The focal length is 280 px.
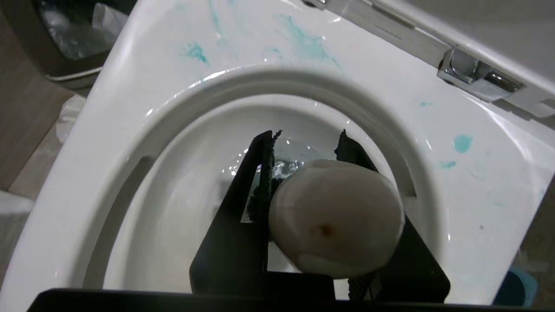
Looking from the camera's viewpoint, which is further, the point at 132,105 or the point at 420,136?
the point at 420,136

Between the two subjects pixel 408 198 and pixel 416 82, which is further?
pixel 408 198

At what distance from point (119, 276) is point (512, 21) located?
1.258 ft

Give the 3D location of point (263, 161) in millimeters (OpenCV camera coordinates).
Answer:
(-6, 2, 110)

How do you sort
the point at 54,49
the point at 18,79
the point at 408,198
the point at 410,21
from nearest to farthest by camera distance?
the point at 410,21, the point at 408,198, the point at 54,49, the point at 18,79

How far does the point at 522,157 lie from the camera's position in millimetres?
253

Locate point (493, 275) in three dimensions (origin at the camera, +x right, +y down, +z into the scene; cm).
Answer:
(18.6, 10.4, 24.2)

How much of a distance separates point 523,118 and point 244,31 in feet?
0.87

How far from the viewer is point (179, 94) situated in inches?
8.96

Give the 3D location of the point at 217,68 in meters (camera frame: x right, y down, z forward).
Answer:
(-0.051, -0.073, 0.231)

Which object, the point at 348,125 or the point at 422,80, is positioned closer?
the point at 422,80

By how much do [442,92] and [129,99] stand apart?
0.875 ft

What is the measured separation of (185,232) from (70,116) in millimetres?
436

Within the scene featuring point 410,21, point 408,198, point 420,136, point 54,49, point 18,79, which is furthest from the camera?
point 18,79

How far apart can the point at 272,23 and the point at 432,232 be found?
233 mm

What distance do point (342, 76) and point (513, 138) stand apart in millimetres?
167

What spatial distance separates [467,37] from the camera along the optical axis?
0.684ft

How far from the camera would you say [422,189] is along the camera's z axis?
0.26 meters

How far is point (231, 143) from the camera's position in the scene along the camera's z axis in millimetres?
342

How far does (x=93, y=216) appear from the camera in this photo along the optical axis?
21.5 centimetres

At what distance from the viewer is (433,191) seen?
0.813 ft

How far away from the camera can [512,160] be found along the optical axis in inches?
9.92

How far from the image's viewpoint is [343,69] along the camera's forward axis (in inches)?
9.55
